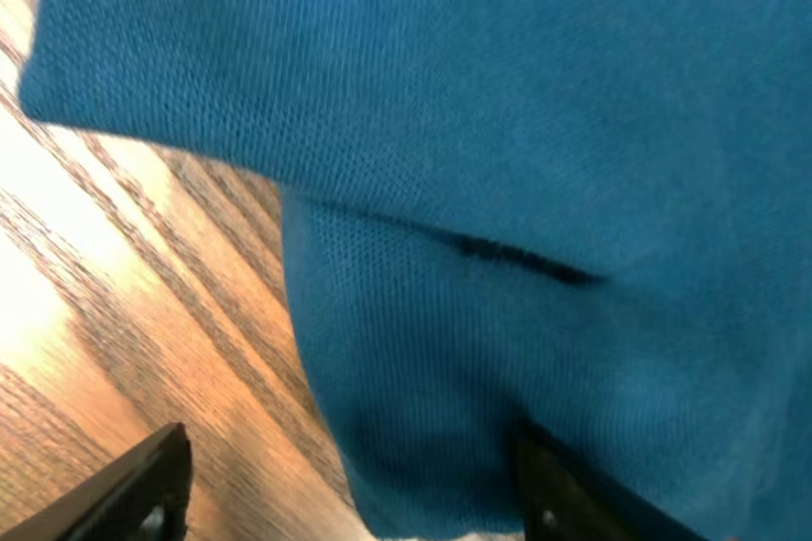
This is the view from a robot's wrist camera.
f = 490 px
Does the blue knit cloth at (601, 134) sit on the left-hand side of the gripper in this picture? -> No.
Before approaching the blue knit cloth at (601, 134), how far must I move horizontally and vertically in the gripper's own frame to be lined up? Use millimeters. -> 42 mm right / 57 mm up.
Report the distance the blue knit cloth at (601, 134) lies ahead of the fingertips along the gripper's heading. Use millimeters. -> Around 15 mm.
